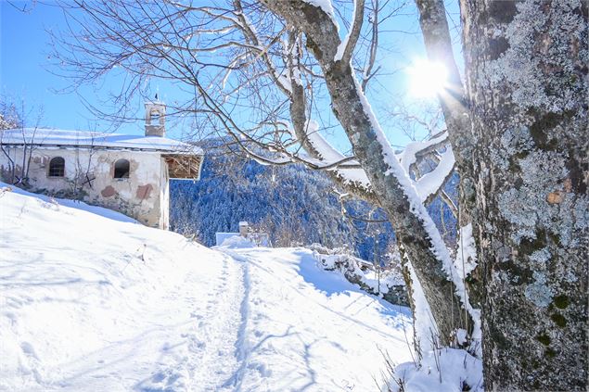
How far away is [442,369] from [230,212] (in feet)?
152

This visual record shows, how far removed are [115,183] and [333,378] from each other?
13.1m

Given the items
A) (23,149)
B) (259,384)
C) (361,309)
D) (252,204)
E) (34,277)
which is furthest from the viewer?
(252,204)

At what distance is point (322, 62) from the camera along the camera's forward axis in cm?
204

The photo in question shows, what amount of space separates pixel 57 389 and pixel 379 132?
110 inches

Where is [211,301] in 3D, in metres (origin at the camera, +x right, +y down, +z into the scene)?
(-1.24, 1.59, 5.43)

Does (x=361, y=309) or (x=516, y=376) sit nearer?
(x=516, y=376)

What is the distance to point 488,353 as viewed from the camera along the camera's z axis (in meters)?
1.02

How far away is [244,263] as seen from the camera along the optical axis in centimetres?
997

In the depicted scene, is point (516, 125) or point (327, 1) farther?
point (327, 1)

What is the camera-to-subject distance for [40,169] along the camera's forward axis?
13.6 meters

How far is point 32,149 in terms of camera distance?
13.5 meters

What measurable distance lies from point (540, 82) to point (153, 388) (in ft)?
9.76

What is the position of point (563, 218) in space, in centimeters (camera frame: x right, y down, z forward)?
(63, 5, 85)

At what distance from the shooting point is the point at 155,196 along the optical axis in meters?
14.2

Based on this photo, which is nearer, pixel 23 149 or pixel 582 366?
pixel 582 366

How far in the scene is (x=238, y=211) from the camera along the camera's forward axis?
154 feet

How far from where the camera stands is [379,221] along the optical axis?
2.93 m

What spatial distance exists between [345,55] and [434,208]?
28.8ft

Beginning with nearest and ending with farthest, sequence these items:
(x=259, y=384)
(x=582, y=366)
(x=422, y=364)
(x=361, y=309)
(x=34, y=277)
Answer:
1. (x=582, y=366)
2. (x=422, y=364)
3. (x=259, y=384)
4. (x=34, y=277)
5. (x=361, y=309)

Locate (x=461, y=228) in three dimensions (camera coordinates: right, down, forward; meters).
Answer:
(0.99, 0.19, 2.14)

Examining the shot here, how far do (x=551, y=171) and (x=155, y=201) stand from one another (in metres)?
14.6

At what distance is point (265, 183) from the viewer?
18.7 feet
